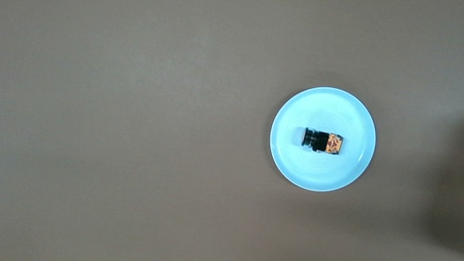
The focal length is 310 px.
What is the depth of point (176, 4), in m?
0.550
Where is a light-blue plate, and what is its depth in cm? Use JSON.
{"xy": [322, 109], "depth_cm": 55.4}
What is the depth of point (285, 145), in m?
0.570
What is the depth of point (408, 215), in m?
0.579
